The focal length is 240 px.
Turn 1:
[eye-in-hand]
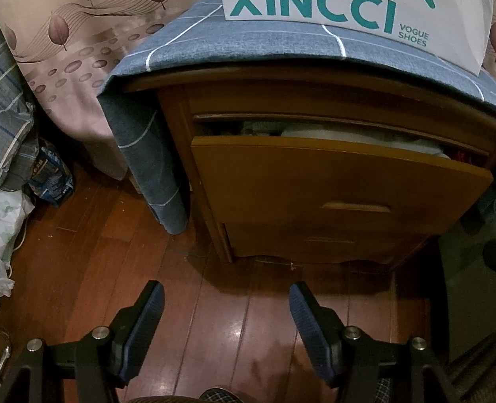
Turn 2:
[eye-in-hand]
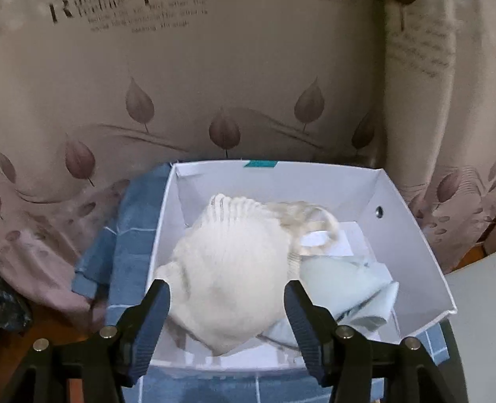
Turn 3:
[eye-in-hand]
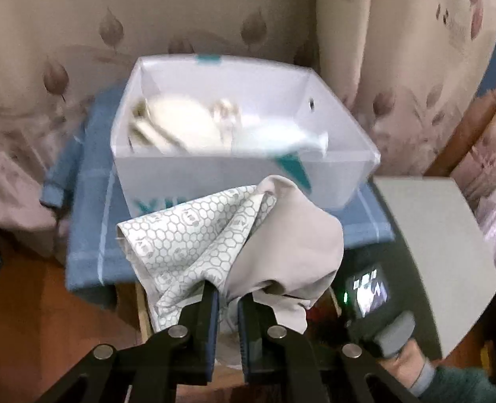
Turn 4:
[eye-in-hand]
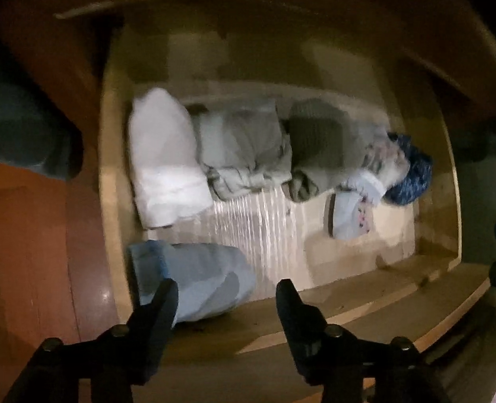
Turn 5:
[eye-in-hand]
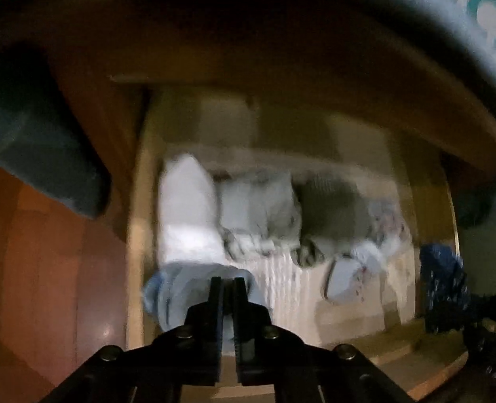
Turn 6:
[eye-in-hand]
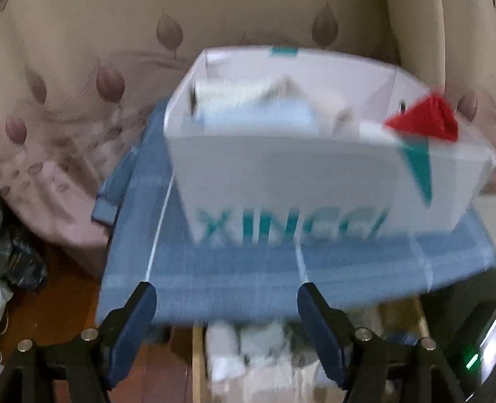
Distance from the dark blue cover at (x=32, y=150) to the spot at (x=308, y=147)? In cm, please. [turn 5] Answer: 27.8
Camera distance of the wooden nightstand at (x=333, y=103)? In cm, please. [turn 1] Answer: 20.4
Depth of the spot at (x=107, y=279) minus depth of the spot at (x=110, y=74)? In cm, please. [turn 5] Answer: 31.5
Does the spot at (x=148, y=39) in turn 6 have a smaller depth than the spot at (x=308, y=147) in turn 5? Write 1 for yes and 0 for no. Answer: 0
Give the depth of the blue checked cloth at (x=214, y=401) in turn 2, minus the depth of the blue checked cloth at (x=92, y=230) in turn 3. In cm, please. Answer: -6.1
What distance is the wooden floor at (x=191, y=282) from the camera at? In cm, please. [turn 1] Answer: 52.1
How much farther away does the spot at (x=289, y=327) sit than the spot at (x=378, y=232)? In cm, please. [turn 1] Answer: 11.7
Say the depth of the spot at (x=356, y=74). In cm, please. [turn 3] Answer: 37.1
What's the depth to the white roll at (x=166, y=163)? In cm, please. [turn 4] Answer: 15.0
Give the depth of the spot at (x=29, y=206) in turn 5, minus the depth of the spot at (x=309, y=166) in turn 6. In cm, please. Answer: 25.8
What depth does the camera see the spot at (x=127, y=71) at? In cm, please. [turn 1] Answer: 14.0
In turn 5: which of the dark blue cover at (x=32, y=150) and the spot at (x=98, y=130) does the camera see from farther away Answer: spot at (x=98, y=130)
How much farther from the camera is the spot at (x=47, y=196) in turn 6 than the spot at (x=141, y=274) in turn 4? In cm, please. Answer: 32.1
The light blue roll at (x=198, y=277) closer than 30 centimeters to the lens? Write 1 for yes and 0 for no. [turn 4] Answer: 1
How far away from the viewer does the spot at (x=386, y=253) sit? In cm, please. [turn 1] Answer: 43.0
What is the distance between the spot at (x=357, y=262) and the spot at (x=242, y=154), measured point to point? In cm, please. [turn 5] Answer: 17.2
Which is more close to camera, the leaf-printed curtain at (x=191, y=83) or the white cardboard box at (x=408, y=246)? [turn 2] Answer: white cardboard box
